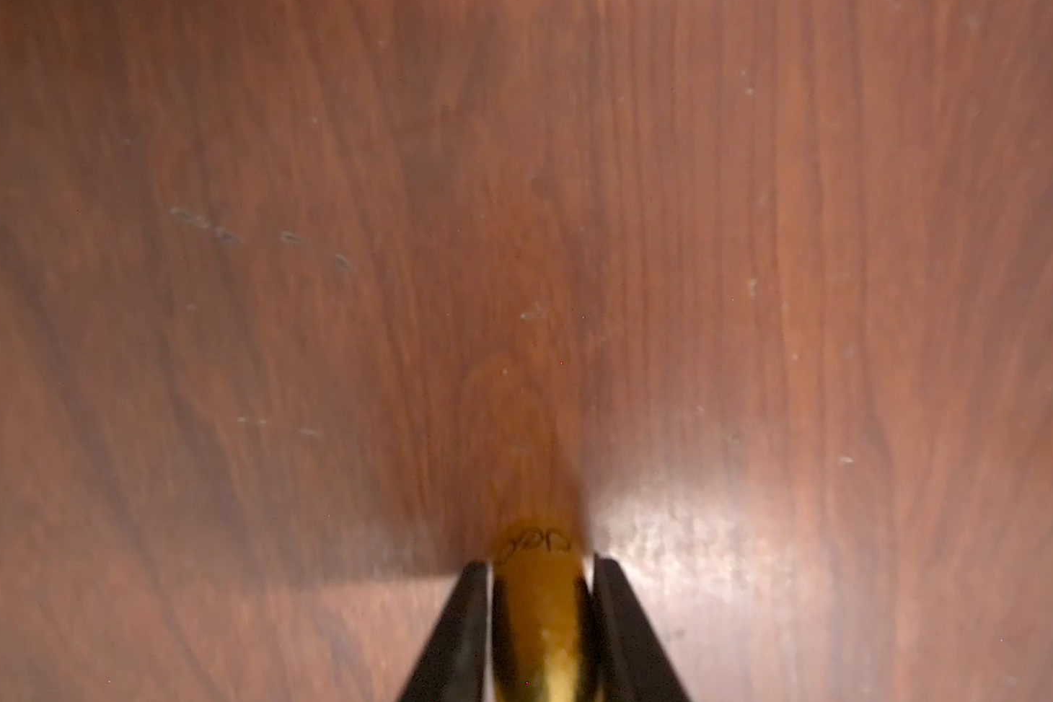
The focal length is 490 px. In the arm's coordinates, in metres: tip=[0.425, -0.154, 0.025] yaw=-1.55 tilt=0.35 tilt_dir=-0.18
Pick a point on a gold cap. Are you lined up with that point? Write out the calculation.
Gold cap: pixel (539, 620)
Where the gripper would land: (545, 576)
Offset right in the image ≈ -0.002 m
Offset up in the image ≈ 0.005 m, after correcting for the viewing angle (in raw pixels, the point is below the landing spot)
Image right, in the arm's axes = (cos(yaw), sin(yaw)) = (cos(-1.55), sin(-1.55)) = (0.021, -1.000)
Image up, in the arm's axes = (-sin(yaw), cos(yaw)) = (1.000, 0.021)
Move = offset right · image right + offset up · image up = -0.002 · (0.021, -1.000) + 0.005 · (1.000, 0.021) = (0.005, 0.002) m
New position = tip + move = (0.425, -0.154) + (0.005, 0.002) = (0.430, -0.152) m
Distance to move = √(0.005² + 0.002²) = 0.005 m
Lined up (within 0.02 m)? 0.005 < 0.02, so yes
